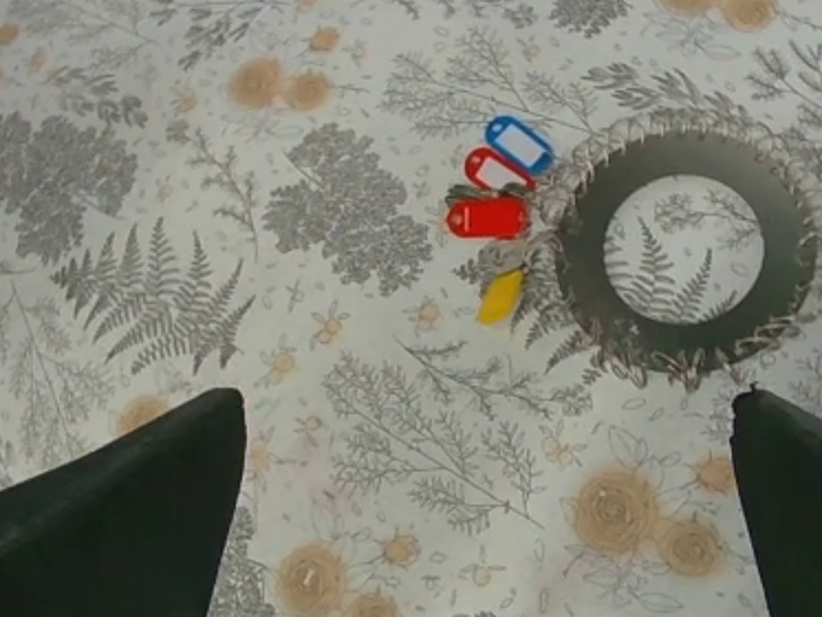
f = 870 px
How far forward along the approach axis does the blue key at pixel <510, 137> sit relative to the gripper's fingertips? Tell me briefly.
About 32.8cm.
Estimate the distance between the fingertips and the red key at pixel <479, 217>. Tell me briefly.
roughly 36.0cm
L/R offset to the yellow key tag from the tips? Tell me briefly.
Should be 0.8cm right.
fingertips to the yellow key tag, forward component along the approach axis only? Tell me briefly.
Still 23.1cm.
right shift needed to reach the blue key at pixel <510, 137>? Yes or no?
Yes
